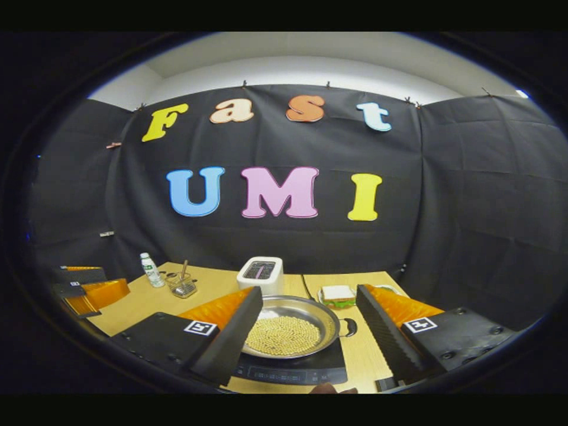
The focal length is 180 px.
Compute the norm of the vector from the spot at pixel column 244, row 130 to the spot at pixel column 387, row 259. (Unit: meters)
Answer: The vector from the spot at pixel column 244, row 130 to the spot at pixel column 387, row 259 has a length of 1.078 m.
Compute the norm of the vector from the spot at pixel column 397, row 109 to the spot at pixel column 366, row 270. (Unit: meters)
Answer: The vector from the spot at pixel column 397, row 109 to the spot at pixel column 366, row 270 has a length of 1.106 m.
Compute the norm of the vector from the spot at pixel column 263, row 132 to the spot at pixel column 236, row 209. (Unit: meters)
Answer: The vector from the spot at pixel column 263, row 132 to the spot at pixel column 236, row 209 has a length of 0.439 m.
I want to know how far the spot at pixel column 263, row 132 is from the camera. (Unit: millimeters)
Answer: The spot at pixel column 263, row 132 lies at roughly 774 mm from the camera.
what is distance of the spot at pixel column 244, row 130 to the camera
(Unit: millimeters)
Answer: From where the picture was taken, the spot at pixel column 244, row 130 is about 780 mm away.
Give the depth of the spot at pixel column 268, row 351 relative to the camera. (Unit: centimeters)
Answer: In this image, the depth of the spot at pixel column 268, row 351 is roughly 26.4 cm.
